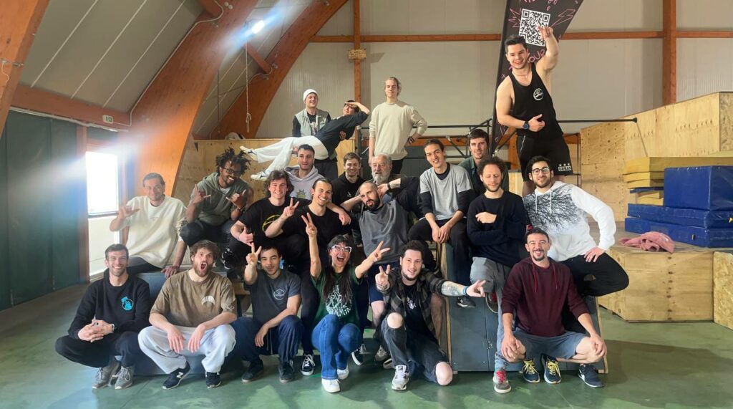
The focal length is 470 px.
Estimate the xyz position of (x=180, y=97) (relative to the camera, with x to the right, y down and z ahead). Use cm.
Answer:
(-253, -145, 641)

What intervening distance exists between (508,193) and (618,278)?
854 millimetres

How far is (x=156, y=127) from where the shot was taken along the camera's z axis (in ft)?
21.2

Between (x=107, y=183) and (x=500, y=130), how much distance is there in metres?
5.41

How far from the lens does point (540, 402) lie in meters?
2.72

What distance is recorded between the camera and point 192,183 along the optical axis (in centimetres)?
762

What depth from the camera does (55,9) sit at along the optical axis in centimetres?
433

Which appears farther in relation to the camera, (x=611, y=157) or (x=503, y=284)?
(x=611, y=157)

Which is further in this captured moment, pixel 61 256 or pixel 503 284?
pixel 61 256

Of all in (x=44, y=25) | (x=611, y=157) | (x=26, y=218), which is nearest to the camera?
(x=44, y=25)

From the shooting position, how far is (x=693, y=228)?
4516 millimetres

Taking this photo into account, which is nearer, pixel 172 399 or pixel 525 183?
pixel 172 399

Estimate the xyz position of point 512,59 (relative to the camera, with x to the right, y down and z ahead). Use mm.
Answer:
(1015, -1013, 3297)

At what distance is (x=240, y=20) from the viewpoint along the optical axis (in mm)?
6484

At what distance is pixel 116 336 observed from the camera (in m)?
3.02

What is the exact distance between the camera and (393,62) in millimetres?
10633

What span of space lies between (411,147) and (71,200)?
578 cm

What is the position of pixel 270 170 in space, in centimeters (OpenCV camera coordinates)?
(-97, -35, 481)

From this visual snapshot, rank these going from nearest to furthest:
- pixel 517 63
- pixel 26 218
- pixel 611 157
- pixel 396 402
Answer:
pixel 396 402, pixel 517 63, pixel 26 218, pixel 611 157

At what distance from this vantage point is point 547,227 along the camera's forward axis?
3158 mm

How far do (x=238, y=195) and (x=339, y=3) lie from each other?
24.9 feet

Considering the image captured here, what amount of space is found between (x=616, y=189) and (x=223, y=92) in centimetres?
767

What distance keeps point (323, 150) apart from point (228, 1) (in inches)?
115
